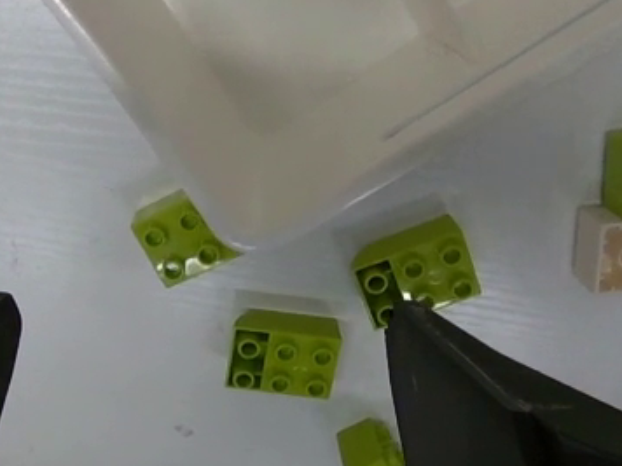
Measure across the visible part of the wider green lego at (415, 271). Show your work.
True size ≈ 4.5 cm
Opposite edges: (362, 291), (469, 252)
Apparent size = √((469 - 362)² + (291 - 252)²) = 114 px
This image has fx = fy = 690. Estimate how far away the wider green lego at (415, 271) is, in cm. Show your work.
Depth = focal length × true size / apparent size = 690 × 4.5 / 114 = 27.2 cm
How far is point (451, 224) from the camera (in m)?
0.282
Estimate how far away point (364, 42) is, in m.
0.265
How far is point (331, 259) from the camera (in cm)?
30.0
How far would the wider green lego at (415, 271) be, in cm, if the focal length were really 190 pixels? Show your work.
Depth = focal length × true size / apparent size = 190 × 4.5 / 114 = 7.5 cm
